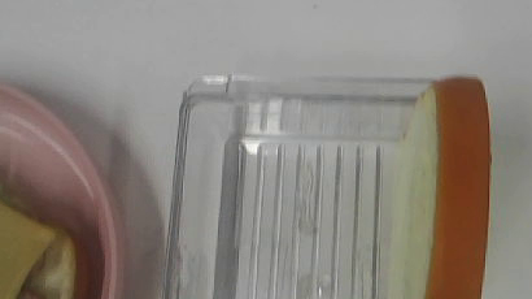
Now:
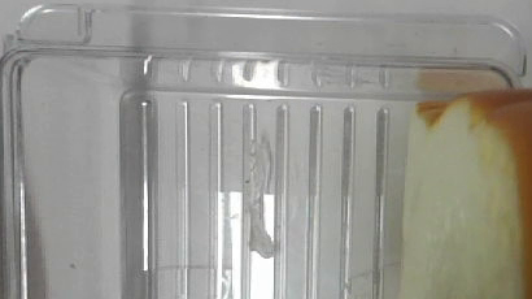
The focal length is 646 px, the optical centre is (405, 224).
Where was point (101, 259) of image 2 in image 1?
[204, 239]
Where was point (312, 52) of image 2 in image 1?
[344, 102]
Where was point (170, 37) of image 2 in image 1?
[269, 95]
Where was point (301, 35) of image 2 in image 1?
[339, 94]
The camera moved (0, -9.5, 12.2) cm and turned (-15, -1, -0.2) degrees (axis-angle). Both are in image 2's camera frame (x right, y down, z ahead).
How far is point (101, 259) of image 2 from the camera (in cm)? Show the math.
In image 1: (204, 239)
Lens distortion: small
With the camera's turn undone = (204, 239) rotated by (15, 1, 0.2) degrees = (211, 67)
Shift in y = 67 - 259 = -192 px
Pixels from centre = 67 - 224 = -157 px
Depth = (focal length * move down - pixels from centre * move ahead) / shift = (646 * (-9.5) - (-157) * 12.2) / (-192) = (-6137 - (-1915.4)) / (-192) = -4221.6 / (-192) = 22.0 cm
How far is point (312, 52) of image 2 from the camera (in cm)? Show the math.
In image 1: (344, 102)
Lens distortion: small
With the camera's turn undone = (344, 102) rotated by (15, 1, 0.2) degrees = (351, -87)
Shift in y = -87 - 52 = -139 px
Pixels from centre = -87 - 224 = -311 px
Depth = (focal length * move down - pixels from centre * move ahead) / shift = (646 * (-9.5) - (-311) * 12.2) / (-139) = (-6137 - (-3794.2)) / (-139) = -2342.8 / (-139) = 16.9 cm
